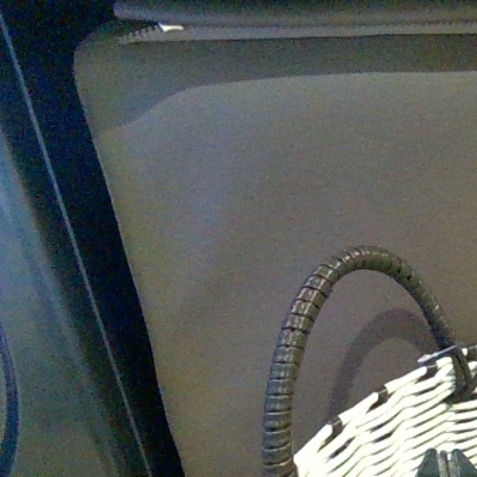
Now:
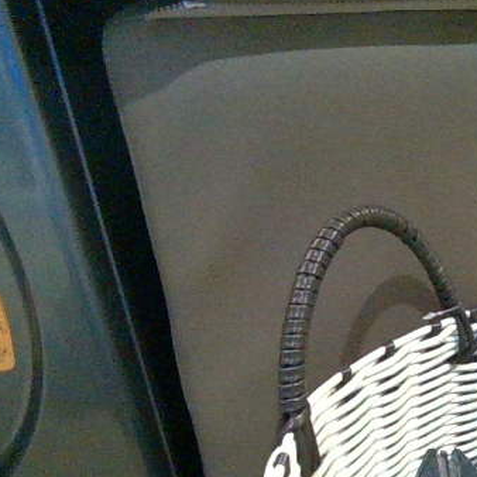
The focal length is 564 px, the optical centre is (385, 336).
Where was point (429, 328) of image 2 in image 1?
[424, 369]
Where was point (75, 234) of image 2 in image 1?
[49, 269]
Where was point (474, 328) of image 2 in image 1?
[472, 366]
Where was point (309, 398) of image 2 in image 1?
[296, 458]
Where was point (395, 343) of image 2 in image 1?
[388, 388]
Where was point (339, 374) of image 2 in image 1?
[328, 427]
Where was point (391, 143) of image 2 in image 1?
[383, 173]
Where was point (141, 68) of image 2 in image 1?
[116, 95]
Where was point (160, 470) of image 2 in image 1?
out of view
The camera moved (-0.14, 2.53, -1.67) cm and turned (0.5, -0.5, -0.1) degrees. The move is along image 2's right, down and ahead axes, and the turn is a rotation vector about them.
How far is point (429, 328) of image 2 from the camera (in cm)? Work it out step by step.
In image 1: (424, 369)
Lens distortion: small
Without the rotation = (424, 369) rotated by (-0.5, 0.5, 0.1) degrees = (429, 374)
Shift in y = 374 − 328 = 46 px
Pixels from centre = 374 − 336 = 38 px
Depth = (focal length × move down − pixels from centre × move ahead) / shift = (564 × 2.53 − 38 × (-1.67)) / 46 = (1426.92 − (-63.46)) / 46 = 1490.38 / 46 = 32.4 cm
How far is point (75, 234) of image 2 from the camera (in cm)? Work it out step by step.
In image 1: (49, 269)
Lens distortion: small
Without the rotation = (49, 269) rotated by (-0.5, 0.5, 0.1) degrees = (56, 274)
Shift in y = 274 − 234 = 40 px
Pixels from centre = 274 − 336 = -62 px
Depth = (focal length × move down − pixels from centre × move ahead) / shift = (564 × 2.53 − (-62) × (-1.67)) / 40 = (1426.92 − 103.54) / 40 = 1323.38 / 40 = 33.1 cm
